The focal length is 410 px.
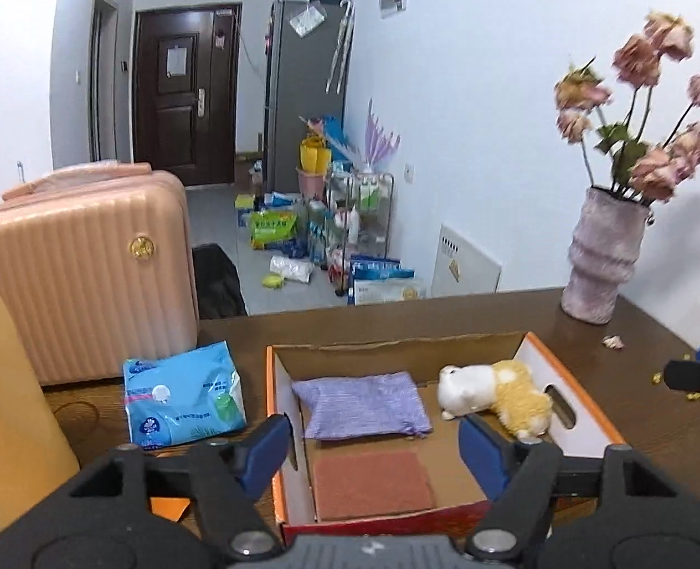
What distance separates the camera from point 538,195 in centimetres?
112.1

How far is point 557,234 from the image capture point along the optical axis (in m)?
1.055

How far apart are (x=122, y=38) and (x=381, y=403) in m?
4.497

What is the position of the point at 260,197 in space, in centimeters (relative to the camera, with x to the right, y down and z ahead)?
(-71.2, -69.6, 319.8)

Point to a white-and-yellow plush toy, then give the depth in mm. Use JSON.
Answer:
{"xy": [497, 391], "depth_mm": 436}

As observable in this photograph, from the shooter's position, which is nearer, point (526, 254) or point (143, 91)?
point (526, 254)

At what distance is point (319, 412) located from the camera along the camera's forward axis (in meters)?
0.402

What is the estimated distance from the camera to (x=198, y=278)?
114.1 cm

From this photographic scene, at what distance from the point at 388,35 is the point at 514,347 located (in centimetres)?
212.0

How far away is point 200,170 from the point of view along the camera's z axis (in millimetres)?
4388

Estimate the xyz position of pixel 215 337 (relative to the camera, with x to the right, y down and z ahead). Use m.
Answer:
(-0.197, 0.074, 0.577)

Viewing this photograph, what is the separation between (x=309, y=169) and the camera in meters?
2.680

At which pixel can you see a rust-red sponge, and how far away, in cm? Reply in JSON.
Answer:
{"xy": [375, 483], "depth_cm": 33.1}

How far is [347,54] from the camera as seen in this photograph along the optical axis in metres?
2.673

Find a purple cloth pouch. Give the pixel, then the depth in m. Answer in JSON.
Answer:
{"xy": [364, 405], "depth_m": 0.423}

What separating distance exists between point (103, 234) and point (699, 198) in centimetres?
98.6

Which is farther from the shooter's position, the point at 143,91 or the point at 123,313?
the point at 143,91

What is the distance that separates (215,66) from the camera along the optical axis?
3.927 m

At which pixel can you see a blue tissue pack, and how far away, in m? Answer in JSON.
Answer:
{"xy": [181, 394], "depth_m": 0.389}

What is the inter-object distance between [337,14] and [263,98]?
1923 mm

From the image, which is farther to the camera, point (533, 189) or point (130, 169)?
point (533, 189)

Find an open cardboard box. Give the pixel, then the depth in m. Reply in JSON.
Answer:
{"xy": [580, 394], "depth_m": 0.393}
